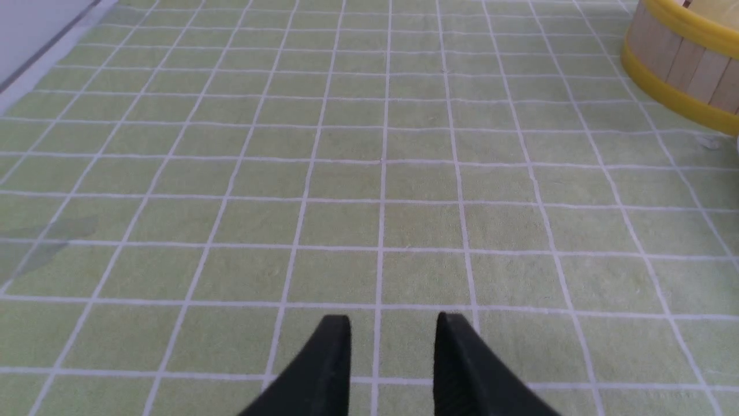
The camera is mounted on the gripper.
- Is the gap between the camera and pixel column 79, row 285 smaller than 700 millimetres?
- Yes.
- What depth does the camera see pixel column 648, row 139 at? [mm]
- 371 millimetres.
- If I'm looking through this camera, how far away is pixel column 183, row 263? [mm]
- 287 millimetres.
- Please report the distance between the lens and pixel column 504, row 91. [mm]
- 419 millimetres.
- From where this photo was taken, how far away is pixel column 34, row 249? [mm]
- 294 millimetres.
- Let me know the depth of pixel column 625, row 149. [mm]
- 362 millimetres.
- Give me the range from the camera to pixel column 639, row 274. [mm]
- 282 millimetres.
